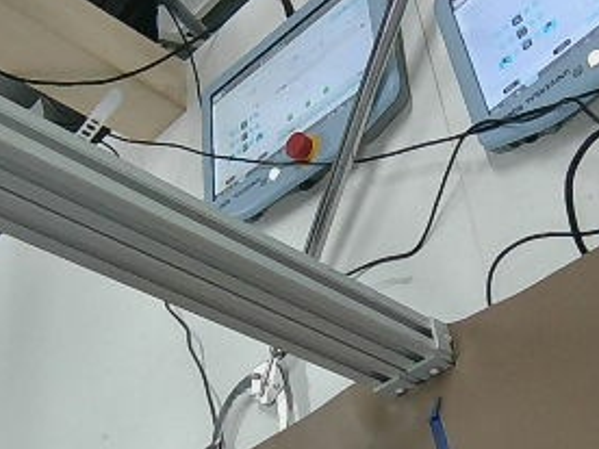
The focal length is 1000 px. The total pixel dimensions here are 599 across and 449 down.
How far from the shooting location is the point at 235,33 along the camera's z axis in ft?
4.317

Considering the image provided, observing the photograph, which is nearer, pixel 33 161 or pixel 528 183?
pixel 33 161

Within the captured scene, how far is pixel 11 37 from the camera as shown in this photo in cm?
124.4

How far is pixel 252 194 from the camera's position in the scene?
1113 millimetres

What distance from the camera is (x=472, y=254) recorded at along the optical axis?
2.876ft

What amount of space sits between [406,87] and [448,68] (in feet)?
0.152

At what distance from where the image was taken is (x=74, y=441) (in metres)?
1.246

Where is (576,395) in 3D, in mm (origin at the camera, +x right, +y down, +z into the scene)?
(174, 108, 618)

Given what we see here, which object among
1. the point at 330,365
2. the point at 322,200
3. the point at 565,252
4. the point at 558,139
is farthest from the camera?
the point at 322,200

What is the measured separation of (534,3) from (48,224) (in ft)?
1.758

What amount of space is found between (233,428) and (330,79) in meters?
0.383

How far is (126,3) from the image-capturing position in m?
1.600

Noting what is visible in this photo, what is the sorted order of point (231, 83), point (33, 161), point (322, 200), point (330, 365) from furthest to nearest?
point (231, 83) > point (322, 200) > point (330, 365) > point (33, 161)

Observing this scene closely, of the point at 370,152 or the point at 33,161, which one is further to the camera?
the point at 370,152

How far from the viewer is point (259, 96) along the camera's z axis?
1.178m

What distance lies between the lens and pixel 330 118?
3.467ft

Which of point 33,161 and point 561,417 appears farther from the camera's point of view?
point 561,417

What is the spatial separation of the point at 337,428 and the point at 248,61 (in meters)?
0.580

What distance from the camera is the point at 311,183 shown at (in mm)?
1074

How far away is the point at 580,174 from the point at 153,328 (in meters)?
0.589

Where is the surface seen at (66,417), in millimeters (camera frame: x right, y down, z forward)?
(-298, 247, 1280)

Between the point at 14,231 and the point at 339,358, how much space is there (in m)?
0.239

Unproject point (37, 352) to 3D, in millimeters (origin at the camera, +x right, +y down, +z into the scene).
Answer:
(-364, 179, 1405)
